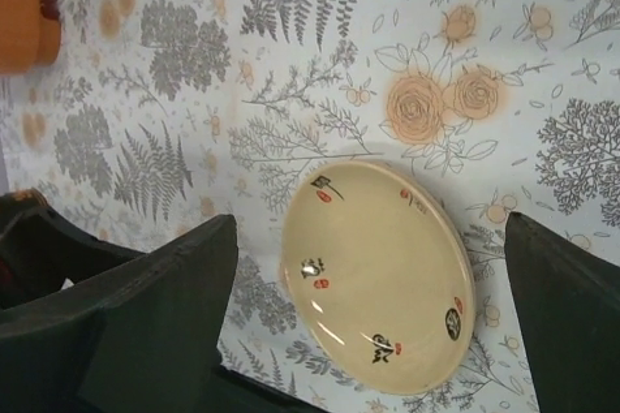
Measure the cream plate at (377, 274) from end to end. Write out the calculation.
True span: about 14.9 cm
Opposite edges: (314, 172), (446, 380)
Span in pixels = sqrt((446 - 314)^2 + (380 - 172)^2) = 246 px
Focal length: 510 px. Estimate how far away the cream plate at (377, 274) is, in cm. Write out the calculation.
Distance = focal length * true span / span in pixels = 510 * 14.9 / 246 = 30.9 cm
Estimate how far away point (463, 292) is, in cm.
28.1
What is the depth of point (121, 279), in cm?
9.4
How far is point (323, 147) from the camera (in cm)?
35.6
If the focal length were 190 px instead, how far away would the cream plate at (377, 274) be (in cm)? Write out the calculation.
Distance = focal length * true span / span in pixels = 190 * 14.9 / 246 = 11.5 cm
